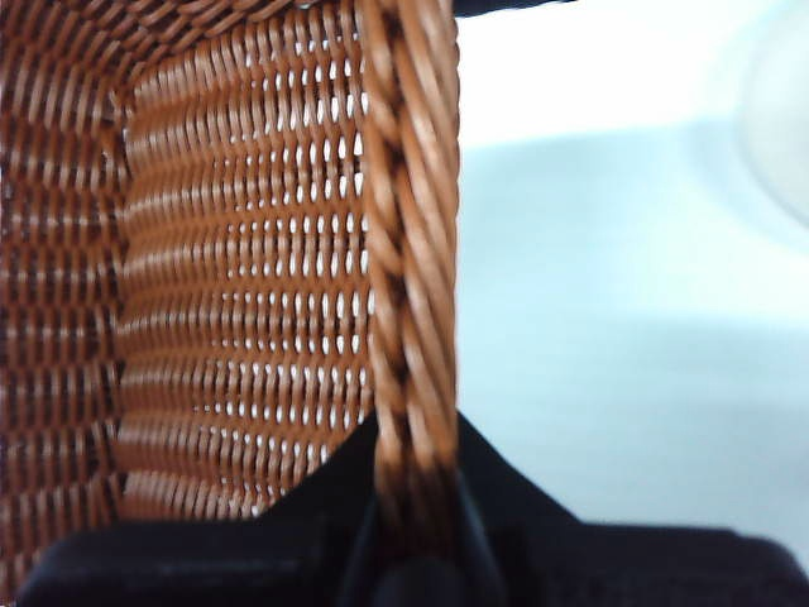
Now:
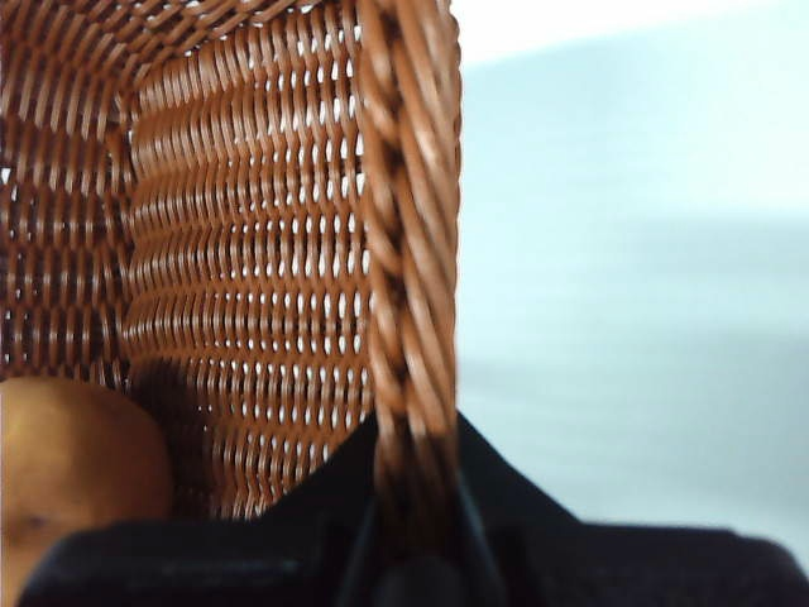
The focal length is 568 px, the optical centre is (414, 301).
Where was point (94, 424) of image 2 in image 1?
[82, 425]
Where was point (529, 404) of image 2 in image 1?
hidden
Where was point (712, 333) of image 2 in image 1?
[578, 379]
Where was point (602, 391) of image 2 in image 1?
[497, 425]
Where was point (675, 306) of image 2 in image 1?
[553, 358]
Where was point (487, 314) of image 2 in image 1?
hidden
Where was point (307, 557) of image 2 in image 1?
on the gripper
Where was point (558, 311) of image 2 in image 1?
[466, 361]
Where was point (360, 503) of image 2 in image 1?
on the gripper
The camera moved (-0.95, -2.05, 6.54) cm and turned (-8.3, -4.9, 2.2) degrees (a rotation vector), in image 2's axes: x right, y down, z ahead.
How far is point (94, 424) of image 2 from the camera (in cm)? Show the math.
Match in image 1: (82, 425)
Lens distortion: small
Without the rotation = (82, 425) rotated by (8.3, 4.9, -2.2) degrees = (154, 348)
Disparity in y = 348 − 424 = -76 px
Pixels from centre = 348 − 301 = 47 px
Depth = (focal length × move down − pixels from centre × move ahead) ÷ disparity = (568 × (-2.05) − 47 × 6.54) ÷ (-76) = (-1164.4 − 307.38) ÷ (-76) = -1471.78 ÷ (-76) = 19.4 cm
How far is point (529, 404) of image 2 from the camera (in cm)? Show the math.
Match in image 1: hidden, so can't triangulate
Depth ≈ 28.0 cm
